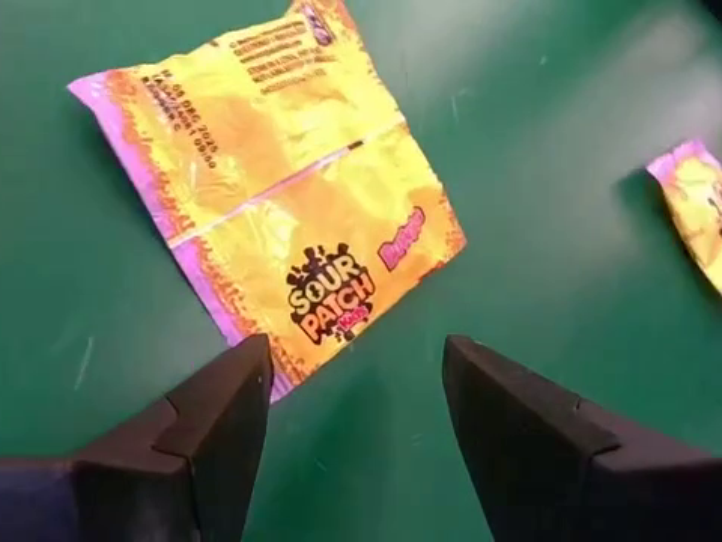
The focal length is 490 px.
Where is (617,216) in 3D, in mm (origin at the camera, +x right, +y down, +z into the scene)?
(104, -22, 208)

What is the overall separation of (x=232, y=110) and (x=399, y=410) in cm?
8.4

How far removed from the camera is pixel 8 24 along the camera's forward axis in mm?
101

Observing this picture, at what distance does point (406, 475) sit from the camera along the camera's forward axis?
0.120 meters

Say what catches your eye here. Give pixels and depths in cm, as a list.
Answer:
- yellow candy packet [286, 197]: 11.7 cm

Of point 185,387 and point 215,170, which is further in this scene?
point 215,170

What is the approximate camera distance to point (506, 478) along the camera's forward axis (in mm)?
81

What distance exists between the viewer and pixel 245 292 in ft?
0.356

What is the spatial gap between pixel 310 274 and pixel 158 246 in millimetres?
35

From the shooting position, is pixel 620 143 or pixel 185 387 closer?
pixel 185 387

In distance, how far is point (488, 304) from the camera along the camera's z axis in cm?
15.2

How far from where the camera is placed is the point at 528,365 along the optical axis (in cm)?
15.4

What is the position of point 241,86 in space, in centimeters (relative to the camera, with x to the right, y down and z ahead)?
(-2.9, -4.5, 11.7)

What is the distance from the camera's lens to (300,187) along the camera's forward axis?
4.70 inches

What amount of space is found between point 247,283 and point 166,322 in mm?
20

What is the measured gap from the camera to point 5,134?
0.308 ft

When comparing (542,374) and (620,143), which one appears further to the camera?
(620,143)
